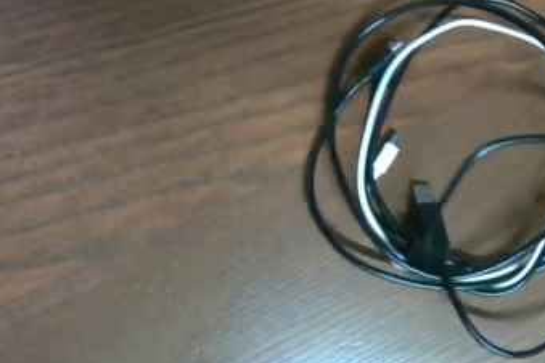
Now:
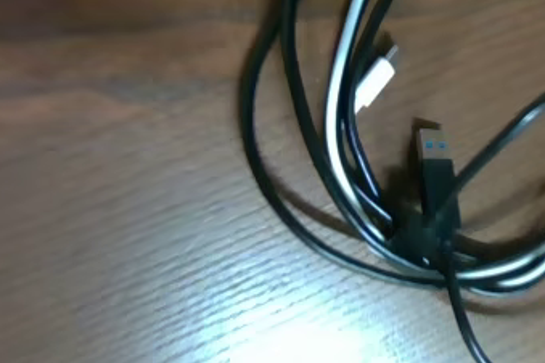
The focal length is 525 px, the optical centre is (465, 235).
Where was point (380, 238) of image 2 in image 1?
[401, 257]
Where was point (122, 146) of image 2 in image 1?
[244, 210]
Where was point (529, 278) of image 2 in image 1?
[515, 281]
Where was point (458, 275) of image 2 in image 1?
[455, 279]
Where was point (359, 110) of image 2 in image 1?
[377, 177]
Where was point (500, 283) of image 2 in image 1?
[492, 285]
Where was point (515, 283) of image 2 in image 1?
[503, 285]
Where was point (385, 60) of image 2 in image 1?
[390, 143]
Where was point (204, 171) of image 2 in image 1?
[290, 221]
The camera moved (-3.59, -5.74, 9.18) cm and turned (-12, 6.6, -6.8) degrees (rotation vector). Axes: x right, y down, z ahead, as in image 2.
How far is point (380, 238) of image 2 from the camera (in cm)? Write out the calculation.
Same point in image 1: (401, 257)
Lens distortion: small
Without the rotation = (401, 257) rotated by (12, -6.6, 6.8) degrees = (341, 134)
Shift in y = 134 − 238 = -104 px
Pixels from centre = 134 − 235 = -101 px
Depth = (focal length × move down − pixels from centre × move ahead) / shift = (525 × (-5.74) − (-101) × 9.18) / (-104) = (-3013.5 − (-927.18)) / (-104) = -2086.32 / (-104) = 20.1 cm
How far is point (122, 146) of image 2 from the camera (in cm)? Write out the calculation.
Same point in image 1: (244, 210)
Lens distortion: small
Without the rotation = (244, 210) rotated by (12, -6.6, 6.8) degrees = (170, 59)
Shift in y = 59 − 146 = -87 px
Pixels from centre = 59 − 235 = -176 px
Depth = (focal length × move down − pixels from centre × move ahead) / shift = (525 × (-5.74) − (-176) × 9.18) / (-87) = (-3013.5 − (-1615.68)) / (-87) = -1397.82 / (-87) = 16.1 cm
